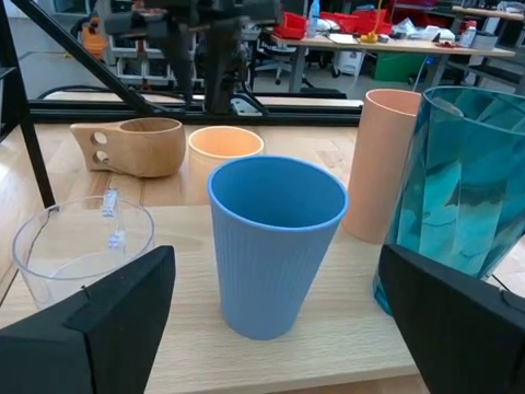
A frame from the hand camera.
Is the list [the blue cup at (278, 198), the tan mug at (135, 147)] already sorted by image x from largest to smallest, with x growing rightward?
Yes
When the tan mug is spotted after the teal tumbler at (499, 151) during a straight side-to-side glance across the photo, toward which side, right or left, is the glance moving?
Left
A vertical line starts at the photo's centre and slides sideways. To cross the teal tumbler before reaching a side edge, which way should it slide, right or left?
Right
